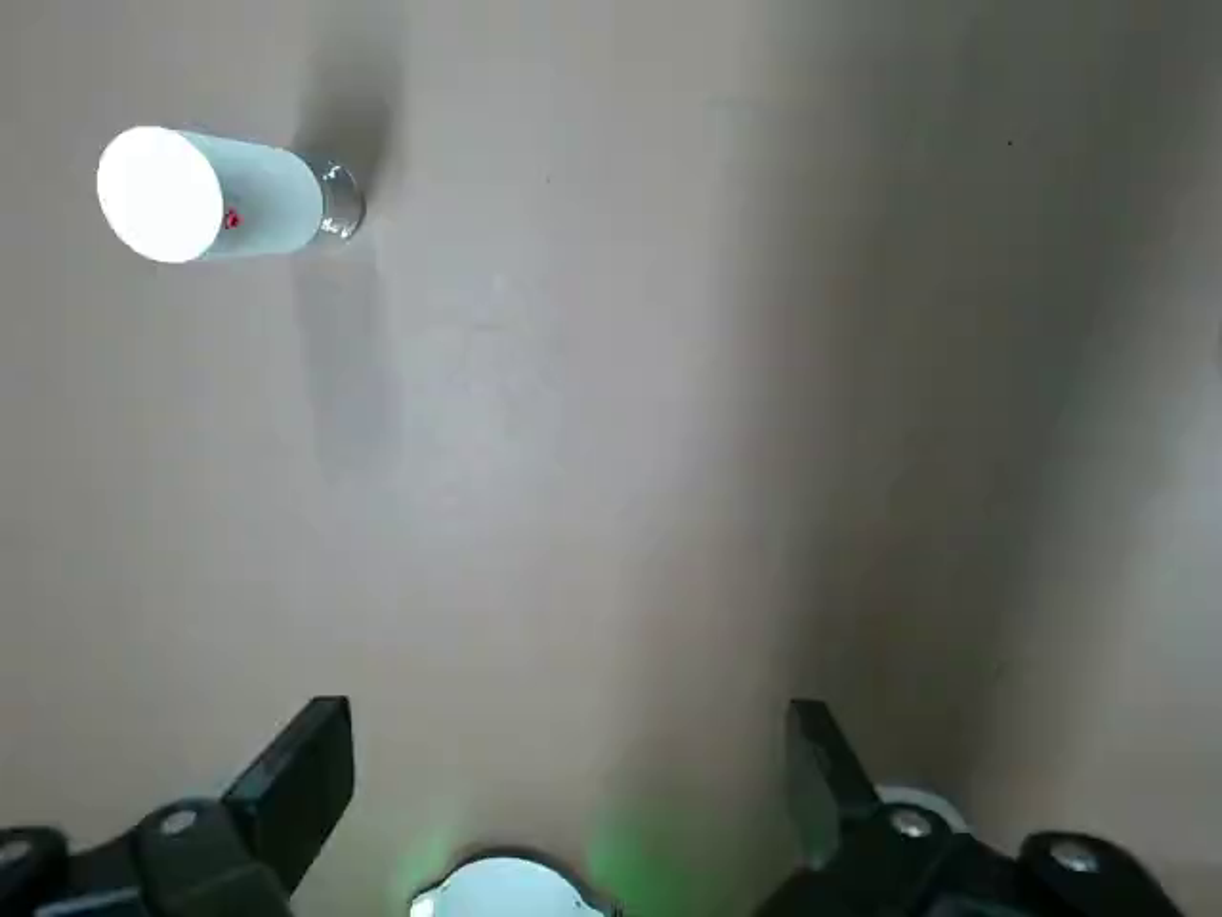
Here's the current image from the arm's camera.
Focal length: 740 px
For a two-finger grasp, how wide is the oil pot? No need to be exact.
Answer:
2 inches
How far does the oil pot lie from the point of view of this shot? No need to be exact.
Answer:
13 inches
